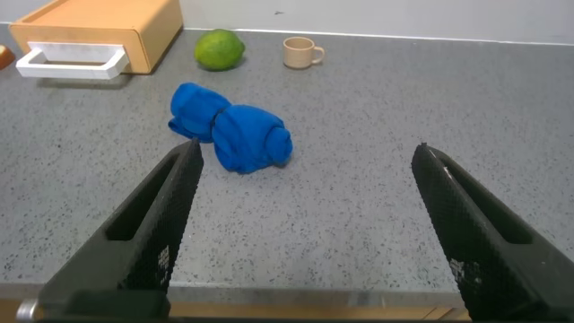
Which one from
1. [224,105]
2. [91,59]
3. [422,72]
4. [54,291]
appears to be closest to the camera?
[54,291]

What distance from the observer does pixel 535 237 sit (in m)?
0.076

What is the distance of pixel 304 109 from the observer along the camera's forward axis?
43.9cm

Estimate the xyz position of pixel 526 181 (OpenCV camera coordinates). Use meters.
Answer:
(0.290, 0.020, 0.345)

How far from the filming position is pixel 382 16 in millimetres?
612

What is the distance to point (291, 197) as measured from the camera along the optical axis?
12.61 inches

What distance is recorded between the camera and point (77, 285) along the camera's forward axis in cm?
6.3

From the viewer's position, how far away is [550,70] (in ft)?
1.801

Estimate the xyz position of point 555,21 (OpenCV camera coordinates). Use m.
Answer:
(0.569, -0.302, 0.607)

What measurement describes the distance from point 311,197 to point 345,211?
39mm

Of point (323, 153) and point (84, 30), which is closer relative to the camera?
point (323, 153)

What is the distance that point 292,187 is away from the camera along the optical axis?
0.331 m

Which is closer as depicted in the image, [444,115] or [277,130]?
[277,130]

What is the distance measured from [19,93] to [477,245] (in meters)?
0.606

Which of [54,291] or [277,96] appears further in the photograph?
[277,96]

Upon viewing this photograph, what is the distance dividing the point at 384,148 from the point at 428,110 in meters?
0.127

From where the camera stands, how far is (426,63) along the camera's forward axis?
55.7 cm

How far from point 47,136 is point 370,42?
59.1 cm

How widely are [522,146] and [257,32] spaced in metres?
0.524

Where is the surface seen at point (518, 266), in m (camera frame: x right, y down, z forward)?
(0.055, 0.024, 0.068)

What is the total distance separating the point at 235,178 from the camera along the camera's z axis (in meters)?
0.338

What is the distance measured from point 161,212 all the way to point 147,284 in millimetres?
20

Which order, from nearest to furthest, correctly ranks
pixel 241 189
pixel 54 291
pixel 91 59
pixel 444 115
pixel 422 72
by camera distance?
pixel 54 291 → pixel 241 189 → pixel 444 115 → pixel 91 59 → pixel 422 72
